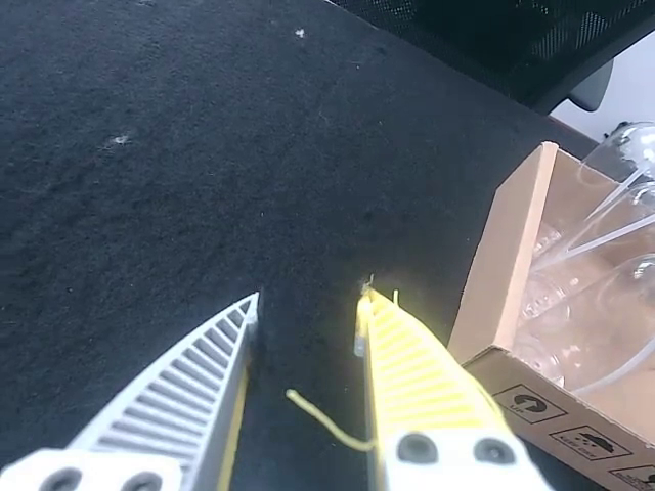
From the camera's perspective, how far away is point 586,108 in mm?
633

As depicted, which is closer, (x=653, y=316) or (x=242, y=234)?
(x=242, y=234)

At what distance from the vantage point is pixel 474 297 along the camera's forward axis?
0.780 ft

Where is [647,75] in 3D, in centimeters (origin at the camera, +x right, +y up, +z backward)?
(91.3, 45.5, -127.8)

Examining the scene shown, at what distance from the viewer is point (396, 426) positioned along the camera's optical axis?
0.297 ft

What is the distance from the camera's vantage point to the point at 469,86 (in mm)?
381

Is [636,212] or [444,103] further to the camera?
[444,103]

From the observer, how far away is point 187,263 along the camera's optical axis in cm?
21.9

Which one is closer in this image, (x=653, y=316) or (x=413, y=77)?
(x=653, y=316)

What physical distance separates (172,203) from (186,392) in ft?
0.532

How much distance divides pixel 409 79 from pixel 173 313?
0.261 meters

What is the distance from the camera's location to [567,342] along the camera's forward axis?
0.861 ft

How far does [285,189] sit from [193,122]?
2.63 inches

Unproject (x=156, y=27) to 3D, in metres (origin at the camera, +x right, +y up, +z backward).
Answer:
(-0.105, 0.139, -0.306)

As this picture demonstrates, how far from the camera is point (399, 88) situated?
1.151 feet

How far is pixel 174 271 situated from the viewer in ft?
0.704

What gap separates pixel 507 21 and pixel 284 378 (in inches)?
20.09

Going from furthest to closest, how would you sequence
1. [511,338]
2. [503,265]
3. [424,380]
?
[503,265] > [511,338] > [424,380]

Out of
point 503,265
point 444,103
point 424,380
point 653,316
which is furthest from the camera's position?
point 444,103

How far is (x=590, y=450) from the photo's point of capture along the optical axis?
19.8 centimetres

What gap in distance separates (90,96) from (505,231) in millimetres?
239

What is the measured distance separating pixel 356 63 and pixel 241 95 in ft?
0.344

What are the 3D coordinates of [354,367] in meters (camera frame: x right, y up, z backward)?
(0.017, -0.059, -0.216)
